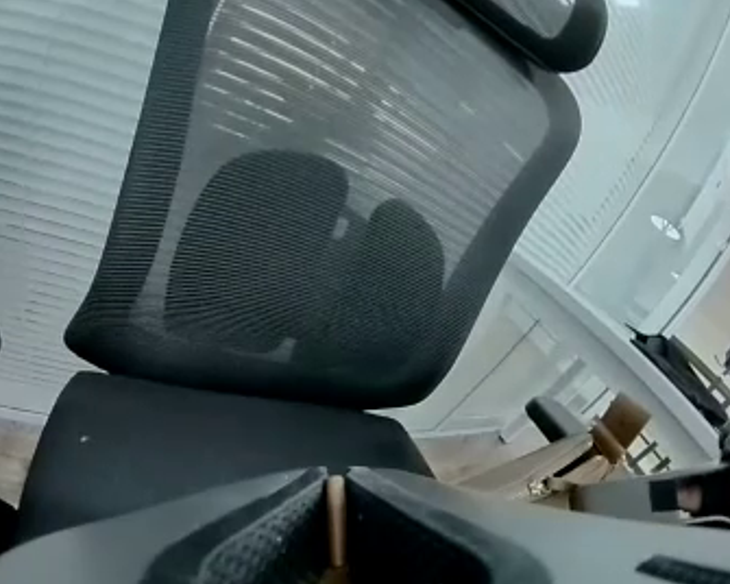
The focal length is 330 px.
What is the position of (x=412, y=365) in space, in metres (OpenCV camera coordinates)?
(0.066, 0.100, 0.445)

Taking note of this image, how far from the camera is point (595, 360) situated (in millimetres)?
503

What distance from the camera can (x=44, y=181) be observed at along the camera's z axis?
32.4 centimetres

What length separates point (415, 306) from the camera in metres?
0.41

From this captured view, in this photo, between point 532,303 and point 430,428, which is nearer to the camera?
point 532,303

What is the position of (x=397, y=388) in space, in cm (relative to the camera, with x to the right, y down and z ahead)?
(4.8, 14.0, 46.5)

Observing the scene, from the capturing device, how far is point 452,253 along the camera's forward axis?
0.40 metres

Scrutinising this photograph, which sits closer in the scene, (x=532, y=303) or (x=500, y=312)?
(x=532, y=303)

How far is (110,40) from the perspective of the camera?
0.28 metres

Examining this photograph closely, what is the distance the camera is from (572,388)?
1408 mm

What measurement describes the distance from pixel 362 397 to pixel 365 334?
0.402ft

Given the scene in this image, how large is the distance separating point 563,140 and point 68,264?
2.479ft

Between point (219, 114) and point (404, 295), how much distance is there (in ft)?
0.89

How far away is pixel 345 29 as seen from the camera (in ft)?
0.90

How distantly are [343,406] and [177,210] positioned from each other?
13.79 inches

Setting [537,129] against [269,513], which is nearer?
[269,513]

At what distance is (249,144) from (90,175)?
28.5 cm

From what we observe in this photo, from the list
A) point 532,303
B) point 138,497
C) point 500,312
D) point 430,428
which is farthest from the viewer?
point 430,428

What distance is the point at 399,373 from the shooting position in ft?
1.47

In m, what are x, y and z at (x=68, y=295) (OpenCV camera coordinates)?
(-0.479, 0.000, 0.417)

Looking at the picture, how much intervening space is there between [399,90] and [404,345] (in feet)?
0.98

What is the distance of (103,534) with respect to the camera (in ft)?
0.16

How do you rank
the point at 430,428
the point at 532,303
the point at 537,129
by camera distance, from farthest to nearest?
the point at 430,428 > the point at 532,303 > the point at 537,129
